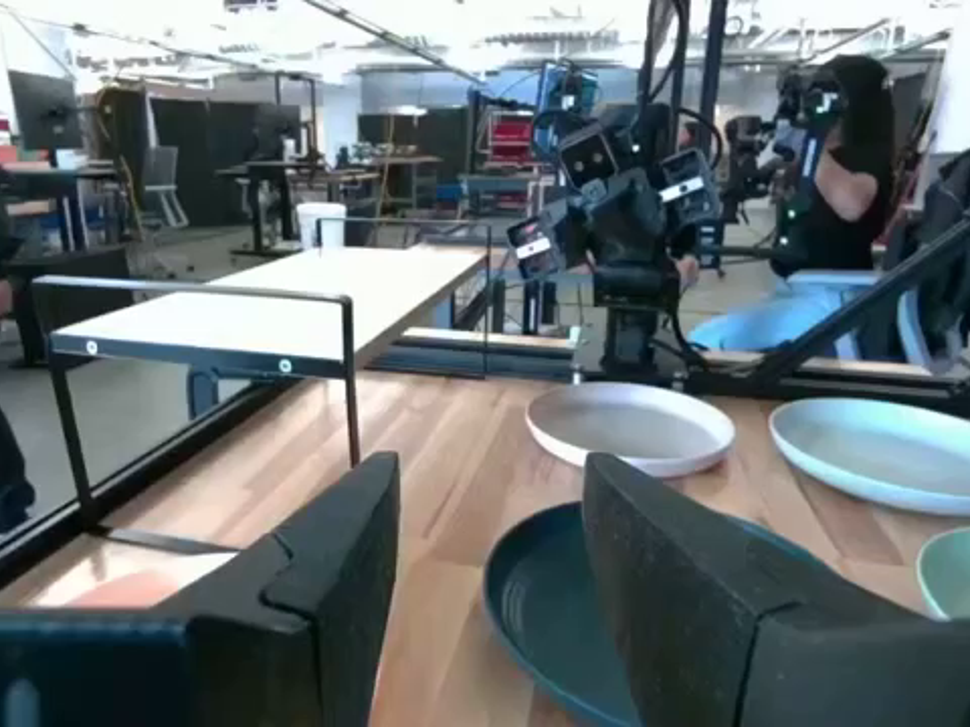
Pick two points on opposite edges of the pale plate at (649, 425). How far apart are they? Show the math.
True size: about 18.7 cm
Edge pixels: (528, 414), (733, 441)
Size in the image = sqrt((733 - 528)^2 + (441 - 414)^2) = 207 px
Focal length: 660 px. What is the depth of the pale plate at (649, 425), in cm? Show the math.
Distance from the camera = focal length * true size / size in the image = 660 * 18.7 / 207 = 59.6 cm
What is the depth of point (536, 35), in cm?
419.4
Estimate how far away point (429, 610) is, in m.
0.38
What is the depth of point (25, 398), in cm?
309.6
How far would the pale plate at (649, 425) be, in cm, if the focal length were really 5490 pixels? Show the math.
Distance from the camera = focal length * true size / size in the image = 5490 * 18.7 / 207 = 496.0 cm
